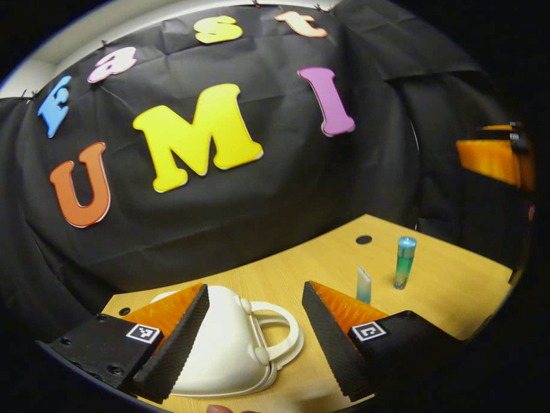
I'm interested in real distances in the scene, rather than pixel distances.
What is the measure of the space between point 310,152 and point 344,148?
138mm

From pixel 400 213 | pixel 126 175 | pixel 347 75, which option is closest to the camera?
pixel 126 175

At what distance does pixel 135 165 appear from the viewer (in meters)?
0.43

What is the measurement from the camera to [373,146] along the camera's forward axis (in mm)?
630

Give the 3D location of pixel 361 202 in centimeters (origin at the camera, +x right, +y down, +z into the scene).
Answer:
(32.5, -1.7, 66.5)

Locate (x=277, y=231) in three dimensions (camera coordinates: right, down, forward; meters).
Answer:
(0.007, 0.087, 0.587)

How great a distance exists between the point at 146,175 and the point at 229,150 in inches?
10.11

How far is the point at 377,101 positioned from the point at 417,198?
1.807 feet

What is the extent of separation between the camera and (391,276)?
14.50 inches

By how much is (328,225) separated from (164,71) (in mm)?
809

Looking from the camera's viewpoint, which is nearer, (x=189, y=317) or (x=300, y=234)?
(x=189, y=317)

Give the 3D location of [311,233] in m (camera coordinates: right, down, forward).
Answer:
(0.124, 0.103, 0.628)

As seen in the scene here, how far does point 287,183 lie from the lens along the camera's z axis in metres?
0.56

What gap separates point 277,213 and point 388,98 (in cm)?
77.3

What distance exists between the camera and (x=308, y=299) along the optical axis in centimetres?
12.3

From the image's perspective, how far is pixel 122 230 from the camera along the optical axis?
447 millimetres

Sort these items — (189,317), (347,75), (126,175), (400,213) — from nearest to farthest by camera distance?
1. (189,317)
2. (126,175)
3. (347,75)
4. (400,213)

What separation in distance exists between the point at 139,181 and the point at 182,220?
18.9 centimetres

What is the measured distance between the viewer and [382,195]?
690 mm

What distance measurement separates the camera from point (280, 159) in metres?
0.54

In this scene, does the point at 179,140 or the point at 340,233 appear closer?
the point at 179,140

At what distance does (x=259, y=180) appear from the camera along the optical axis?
532 mm

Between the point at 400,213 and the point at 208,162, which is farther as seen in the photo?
the point at 400,213
